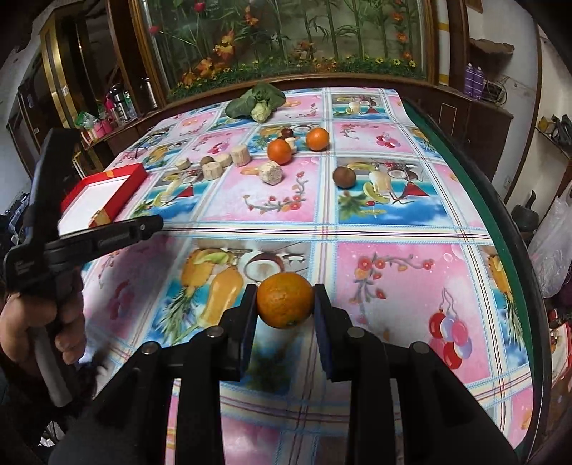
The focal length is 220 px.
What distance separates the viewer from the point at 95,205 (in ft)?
1.019

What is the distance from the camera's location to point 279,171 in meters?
0.247

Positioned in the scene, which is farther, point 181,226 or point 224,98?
point 224,98

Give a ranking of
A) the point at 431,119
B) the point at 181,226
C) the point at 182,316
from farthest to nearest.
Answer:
the point at 431,119, the point at 181,226, the point at 182,316

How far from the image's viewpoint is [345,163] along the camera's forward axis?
26.4 centimetres

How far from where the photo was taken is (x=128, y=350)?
13.4cm

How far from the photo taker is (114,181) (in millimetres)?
362

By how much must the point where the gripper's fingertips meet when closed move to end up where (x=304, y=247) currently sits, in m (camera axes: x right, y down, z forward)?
(0.017, -0.027, 0.057)

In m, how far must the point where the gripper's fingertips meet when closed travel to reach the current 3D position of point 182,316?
0.090

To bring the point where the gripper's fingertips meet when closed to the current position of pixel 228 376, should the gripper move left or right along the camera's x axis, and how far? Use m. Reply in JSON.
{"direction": "left", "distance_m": 0.019}

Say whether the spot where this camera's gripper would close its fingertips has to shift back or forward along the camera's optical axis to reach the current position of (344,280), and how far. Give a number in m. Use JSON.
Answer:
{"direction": "forward", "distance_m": 0.030}

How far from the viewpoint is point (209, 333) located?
0.235 feet

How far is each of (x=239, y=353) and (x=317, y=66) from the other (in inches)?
53.86

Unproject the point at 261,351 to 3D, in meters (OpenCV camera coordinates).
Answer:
(-0.015, 0.076, 0.130)

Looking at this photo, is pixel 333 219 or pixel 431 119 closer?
pixel 333 219

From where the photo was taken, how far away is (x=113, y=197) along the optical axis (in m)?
0.270

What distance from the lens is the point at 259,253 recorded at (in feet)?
0.621

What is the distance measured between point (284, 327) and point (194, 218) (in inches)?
7.06

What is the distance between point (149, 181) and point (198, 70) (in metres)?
1.224

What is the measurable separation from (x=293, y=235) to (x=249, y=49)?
4.431ft

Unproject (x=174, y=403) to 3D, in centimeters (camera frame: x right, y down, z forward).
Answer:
(-7.2, 11.1, 10.1)

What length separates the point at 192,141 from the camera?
1.376ft

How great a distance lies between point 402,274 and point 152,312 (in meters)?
0.210

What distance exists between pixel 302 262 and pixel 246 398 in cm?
11.1

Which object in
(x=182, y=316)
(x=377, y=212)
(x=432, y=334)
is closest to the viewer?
(x=432, y=334)

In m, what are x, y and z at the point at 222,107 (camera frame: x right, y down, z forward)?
(-0.168, -0.359, 0.521)

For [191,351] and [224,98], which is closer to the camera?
[191,351]
